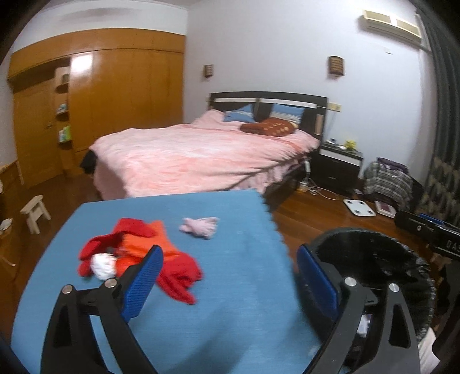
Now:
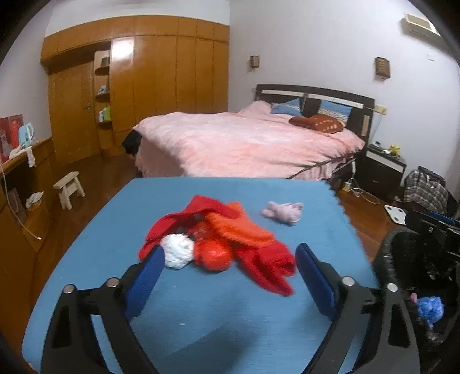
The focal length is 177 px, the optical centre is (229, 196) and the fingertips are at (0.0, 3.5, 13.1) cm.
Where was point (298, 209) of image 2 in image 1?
[212, 223]
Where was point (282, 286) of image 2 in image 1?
[185, 296]
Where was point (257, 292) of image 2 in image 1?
[165, 301]
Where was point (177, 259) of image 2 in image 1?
[103, 273]
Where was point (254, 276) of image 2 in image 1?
[162, 287]
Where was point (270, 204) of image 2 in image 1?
[186, 220]
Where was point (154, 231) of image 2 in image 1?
[84, 252]
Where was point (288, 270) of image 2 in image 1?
[187, 281]
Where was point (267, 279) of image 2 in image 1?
[172, 290]
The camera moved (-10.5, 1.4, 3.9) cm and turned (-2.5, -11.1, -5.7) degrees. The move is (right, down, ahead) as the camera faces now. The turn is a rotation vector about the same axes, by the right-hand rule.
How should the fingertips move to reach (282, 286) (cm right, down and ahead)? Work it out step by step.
Match in image 1: (185, 296)
Lens distortion: too large to triangulate
Estimated depth ≈ 20.3 cm
Right of the camera ≈ 6.9 cm
Down from the camera ≈ 11.9 cm
Offset = (right, down, depth) − fingertips = (6.9, 11.9, 20.3) − (0.0, 3.5, 13.1) = (6.9, 8.4, 7.2) cm
Would closing now pinch that exact spot? no
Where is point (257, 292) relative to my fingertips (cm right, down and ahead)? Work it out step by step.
Match in image 1: (165, 301)
Lens distortion: too large to triangulate
Estimated depth ≈ 20.6 cm
Right of the camera ≈ 3.6 cm
Down from the camera ≈ 12.7 cm
Offset = (right, down, depth) − fingertips = (3.6, 12.7, 20.6) − (0.0, 3.5, 13.1) = (3.6, 9.2, 7.5) cm
Would closing now pinch that exact spot? no
